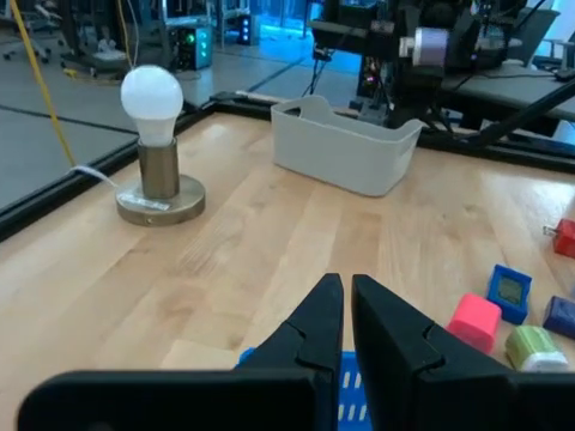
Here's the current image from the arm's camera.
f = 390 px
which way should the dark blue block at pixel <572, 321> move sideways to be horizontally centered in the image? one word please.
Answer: left
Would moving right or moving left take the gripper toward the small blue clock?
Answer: right
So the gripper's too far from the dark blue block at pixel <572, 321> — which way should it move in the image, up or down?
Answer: down
